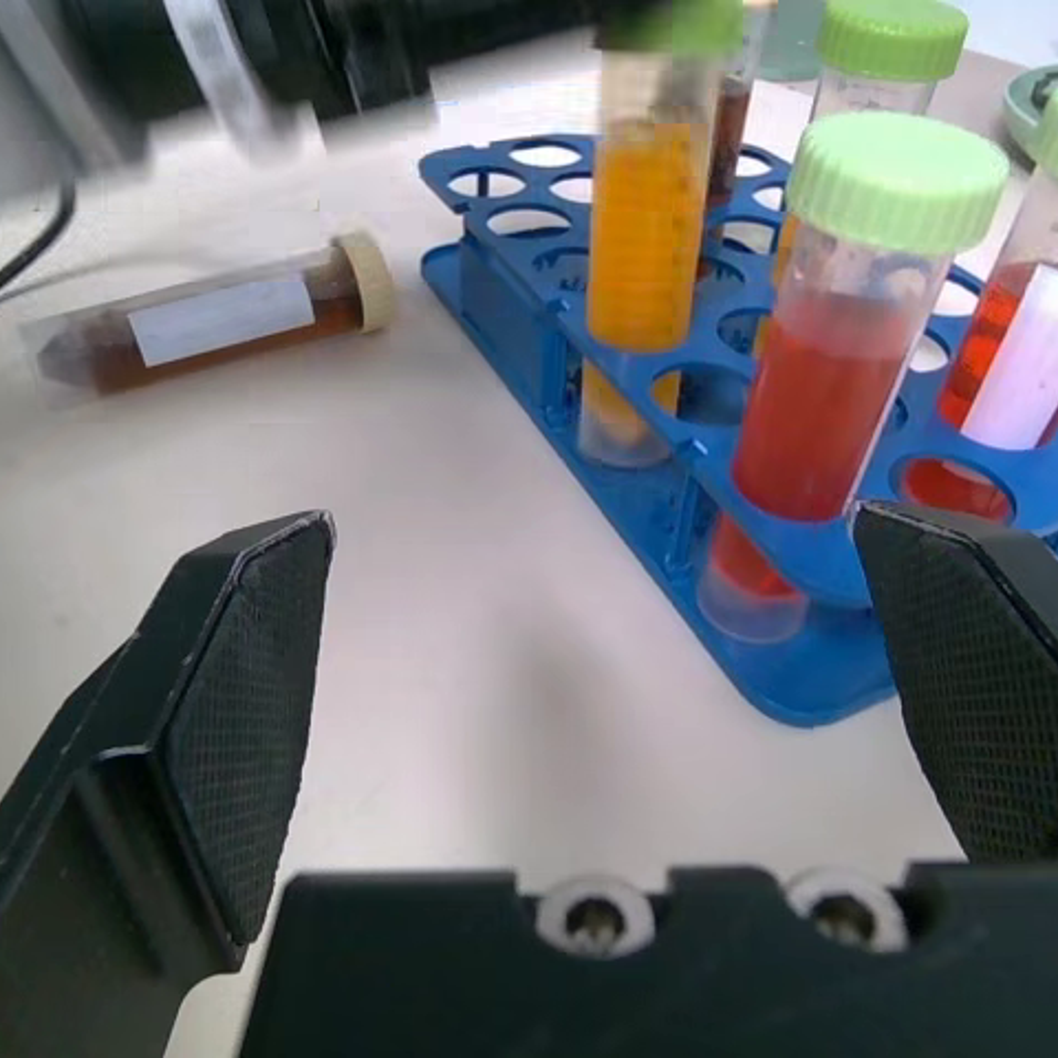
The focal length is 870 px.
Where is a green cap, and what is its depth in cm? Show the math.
Pixel: (891, 181)
Opposite edges: (797, 158), (994, 204)
Size in pixels = sqrt((994 - 797)^2 + (204 - 158)^2) = 202 px
Physical size: about 3.2 cm
Distance from the camera = focal length * physical size / size in pixels = 870 * 3.2 / 202 = 13.8 cm
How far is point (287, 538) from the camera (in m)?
0.088
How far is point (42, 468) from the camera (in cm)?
25.0
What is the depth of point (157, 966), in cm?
6.5
